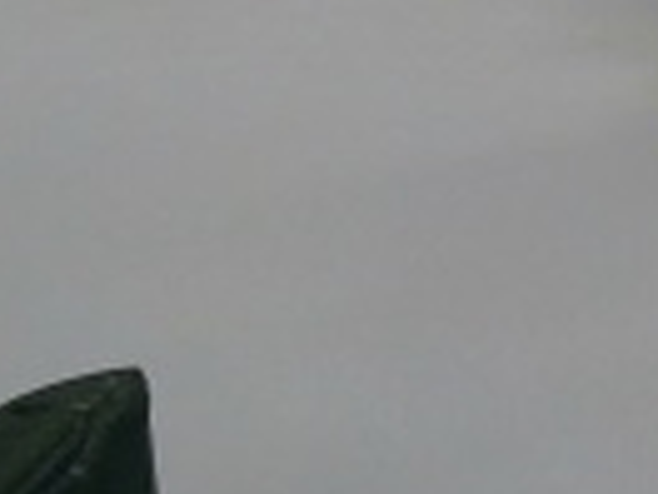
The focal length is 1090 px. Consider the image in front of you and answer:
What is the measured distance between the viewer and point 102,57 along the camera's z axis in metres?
0.342

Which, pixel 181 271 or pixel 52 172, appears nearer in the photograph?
pixel 181 271

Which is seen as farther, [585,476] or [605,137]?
[605,137]

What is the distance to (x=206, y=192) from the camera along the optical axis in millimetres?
284

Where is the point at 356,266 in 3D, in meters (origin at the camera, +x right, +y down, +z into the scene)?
(0.007, 0.005, 0.262)

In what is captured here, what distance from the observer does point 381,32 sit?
0.368 meters

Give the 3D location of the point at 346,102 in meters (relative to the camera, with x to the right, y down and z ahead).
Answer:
(0.007, -0.042, 0.328)

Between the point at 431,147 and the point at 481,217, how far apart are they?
0.117 feet

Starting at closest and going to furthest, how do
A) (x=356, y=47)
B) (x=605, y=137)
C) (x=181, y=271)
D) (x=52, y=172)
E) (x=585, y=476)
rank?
(x=585, y=476) < (x=181, y=271) < (x=52, y=172) < (x=605, y=137) < (x=356, y=47)

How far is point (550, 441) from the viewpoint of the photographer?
8.45 inches

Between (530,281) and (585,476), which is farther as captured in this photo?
(530,281)

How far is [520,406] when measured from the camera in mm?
223

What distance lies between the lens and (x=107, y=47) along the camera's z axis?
348 millimetres

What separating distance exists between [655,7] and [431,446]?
252mm

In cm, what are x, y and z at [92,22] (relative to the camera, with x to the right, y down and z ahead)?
(-7.1, -6.8, 36.0)

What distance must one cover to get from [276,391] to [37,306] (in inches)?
2.24

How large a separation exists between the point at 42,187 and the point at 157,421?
0.293 feet

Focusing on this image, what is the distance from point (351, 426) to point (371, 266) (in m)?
0.055

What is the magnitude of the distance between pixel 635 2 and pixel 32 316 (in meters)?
0.264

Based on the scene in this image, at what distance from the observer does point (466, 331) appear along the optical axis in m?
0.242

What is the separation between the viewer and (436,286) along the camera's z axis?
0.838ft

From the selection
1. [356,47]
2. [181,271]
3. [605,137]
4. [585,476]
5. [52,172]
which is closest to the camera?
[585,476]

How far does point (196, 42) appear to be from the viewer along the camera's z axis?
35.4cm
